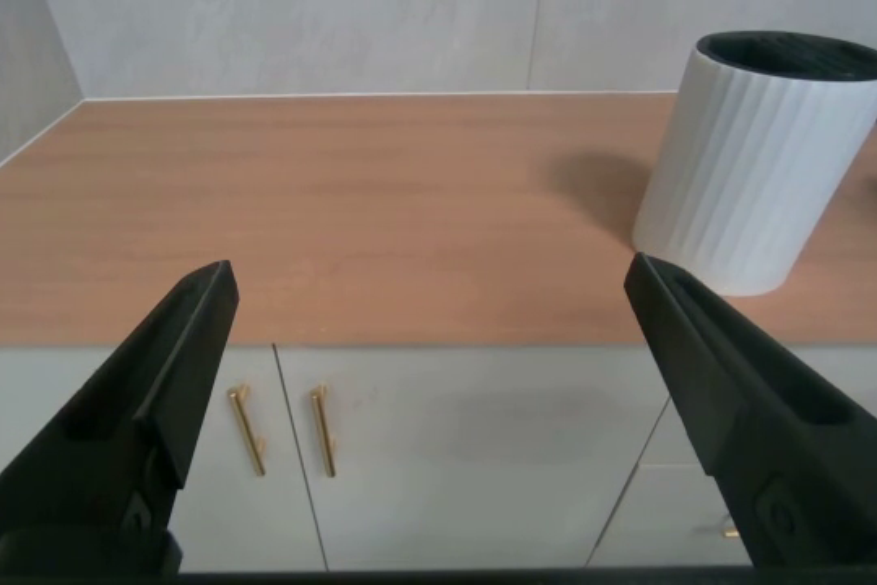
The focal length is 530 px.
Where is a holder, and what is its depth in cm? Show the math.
Pixel: (762, 155)
Edges: (675, 106), (836, 191)
Size in the image = sqrt((836 - 675)**2 + (191 - 106)**2) = 182 px
Physical size ~ 14.7 cm
Depth = focal length * physical size / size in the image = 530 * 14.7 / 182 = 42.8 cm
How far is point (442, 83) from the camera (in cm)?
92.1
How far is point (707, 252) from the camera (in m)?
0.477
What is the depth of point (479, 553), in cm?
79.5
